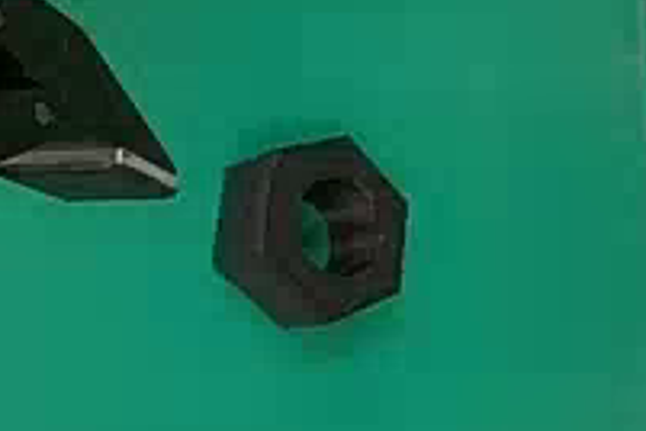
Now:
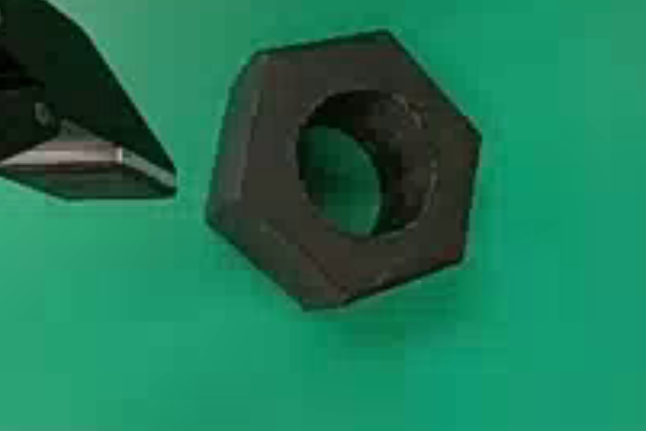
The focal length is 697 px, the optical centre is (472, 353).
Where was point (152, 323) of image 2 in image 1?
[178, 339]
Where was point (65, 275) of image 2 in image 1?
[118, 306]
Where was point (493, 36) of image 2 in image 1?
[400, 125]
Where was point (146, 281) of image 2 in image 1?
[172, 309]
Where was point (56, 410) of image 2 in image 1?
[114, 405]
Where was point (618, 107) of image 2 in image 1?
[486, 173]
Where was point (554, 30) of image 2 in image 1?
[441, 118]
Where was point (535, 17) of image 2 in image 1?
[427, 110]
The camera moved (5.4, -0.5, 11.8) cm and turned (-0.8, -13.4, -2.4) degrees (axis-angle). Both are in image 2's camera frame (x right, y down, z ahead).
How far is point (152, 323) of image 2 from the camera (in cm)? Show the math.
In image 1: (178, 339)
Lens distortion: small
Corrected for the turn = (178, 339) rotated by (0.8, 13.4, 2.4) degrees = (357, 322)
Shift in x = 357 - 152 = 205 px
Pixels from centre = 357 - 472 = -115 px
Depth = (focal length * move right - pixels from centre * move ahead) / shift = (697 * 5.4 - (-115) * 11.8) / 205 = (3763.8 - (-1357)) / 205 = 5120.8 / 205 = 25.0 cm
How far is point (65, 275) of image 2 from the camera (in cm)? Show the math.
In image 1: (118, 306)
Lens distortion: small
Corrected for the turn = (118, 306) rotated by (0.8, 13.4, 2.4) degrees = (306, 290)
Shift in x = 306 - 65 = 241 px
Pixels from centre = 306 - 472 = -166 px
Depth = (focal length * move right - pixels from centre * move ahead) / shift = (697 * 5.4 - (-166) * 11.8) / 241 = (3763.8 - (-1958.8)) / 241 = 5722.6 / 241 = 23.7 cm
